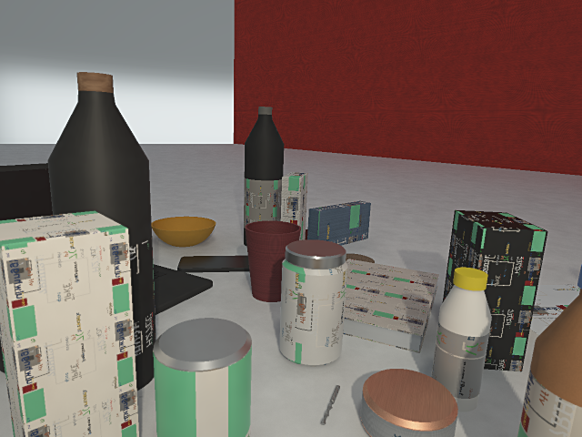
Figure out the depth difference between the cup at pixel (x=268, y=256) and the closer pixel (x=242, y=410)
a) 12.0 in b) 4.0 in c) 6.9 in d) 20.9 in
a) 12.0 in
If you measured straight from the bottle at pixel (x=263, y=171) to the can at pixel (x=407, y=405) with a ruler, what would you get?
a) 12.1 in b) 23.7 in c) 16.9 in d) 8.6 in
b) 23.7 in
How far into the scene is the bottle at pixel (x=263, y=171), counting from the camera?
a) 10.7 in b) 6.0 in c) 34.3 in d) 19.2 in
c) 34.3 in
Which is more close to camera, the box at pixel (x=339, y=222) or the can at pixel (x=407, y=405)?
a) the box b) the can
b) the can
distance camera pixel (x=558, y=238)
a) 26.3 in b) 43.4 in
b) 43.4 in
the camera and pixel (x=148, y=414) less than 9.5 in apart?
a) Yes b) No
b) No
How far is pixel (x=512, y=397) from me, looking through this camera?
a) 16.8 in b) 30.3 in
a) 16.8 in
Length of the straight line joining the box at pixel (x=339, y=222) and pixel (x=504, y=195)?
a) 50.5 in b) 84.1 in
a) 50.5 in
